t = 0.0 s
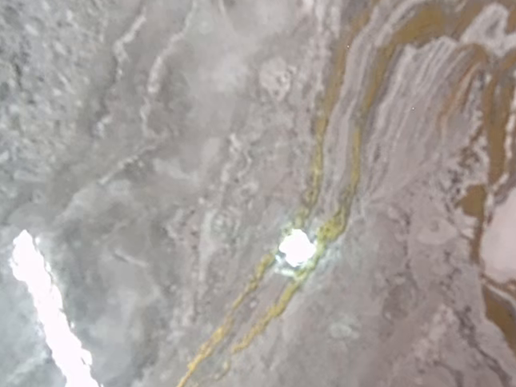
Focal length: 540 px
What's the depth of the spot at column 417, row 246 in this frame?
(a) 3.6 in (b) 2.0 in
(a) 3.6 in
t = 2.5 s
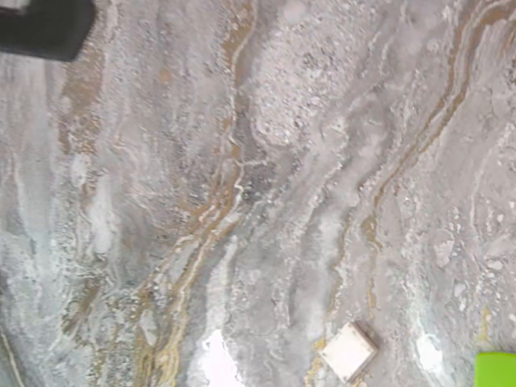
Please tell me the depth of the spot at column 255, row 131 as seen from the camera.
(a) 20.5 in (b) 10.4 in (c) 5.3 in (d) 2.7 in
(b) 10.4 in
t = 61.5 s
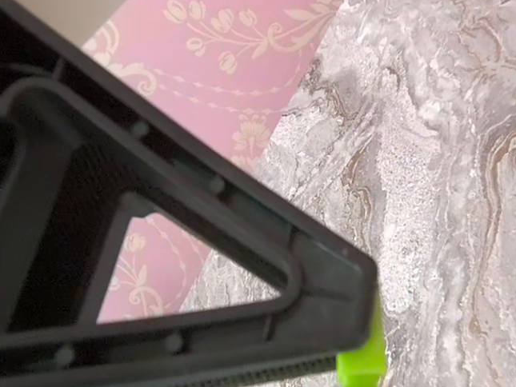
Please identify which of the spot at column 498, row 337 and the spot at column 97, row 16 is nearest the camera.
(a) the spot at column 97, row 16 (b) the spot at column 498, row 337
(a) the spot at column 97, row 16
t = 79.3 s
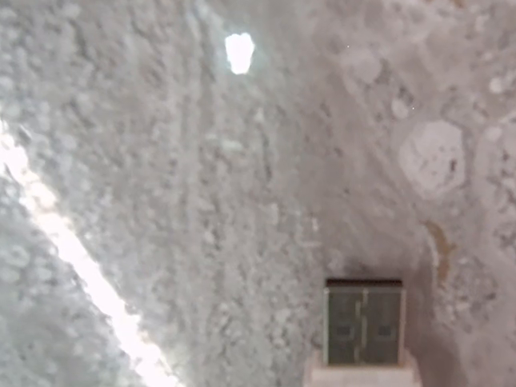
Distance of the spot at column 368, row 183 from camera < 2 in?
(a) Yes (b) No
(b) No
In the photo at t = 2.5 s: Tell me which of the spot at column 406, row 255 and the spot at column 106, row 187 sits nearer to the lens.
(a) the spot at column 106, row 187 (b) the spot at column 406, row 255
(b) the spot at column 406, row 255
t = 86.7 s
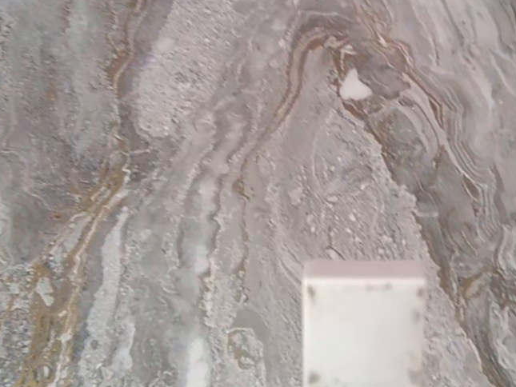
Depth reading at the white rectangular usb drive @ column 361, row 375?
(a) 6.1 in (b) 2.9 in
(b) 2.9 in
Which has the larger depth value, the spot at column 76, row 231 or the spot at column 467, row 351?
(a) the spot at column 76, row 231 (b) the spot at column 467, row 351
(a) the spot at column 76, row 231
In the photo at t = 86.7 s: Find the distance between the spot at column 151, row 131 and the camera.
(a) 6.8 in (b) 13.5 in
(b) 13.5 in
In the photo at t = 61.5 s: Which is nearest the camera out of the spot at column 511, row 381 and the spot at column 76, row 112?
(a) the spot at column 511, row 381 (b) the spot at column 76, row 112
(b) the spot at column 76, row 112
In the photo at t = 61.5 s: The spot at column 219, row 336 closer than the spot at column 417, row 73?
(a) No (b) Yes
(b) Yes
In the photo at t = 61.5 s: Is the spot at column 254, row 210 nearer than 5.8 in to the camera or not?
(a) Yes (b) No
(a) Yes
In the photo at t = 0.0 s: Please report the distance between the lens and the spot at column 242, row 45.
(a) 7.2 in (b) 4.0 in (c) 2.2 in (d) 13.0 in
(b) 4.0 in
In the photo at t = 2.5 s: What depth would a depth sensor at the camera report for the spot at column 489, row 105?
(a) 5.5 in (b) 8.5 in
(b) 8.5 in
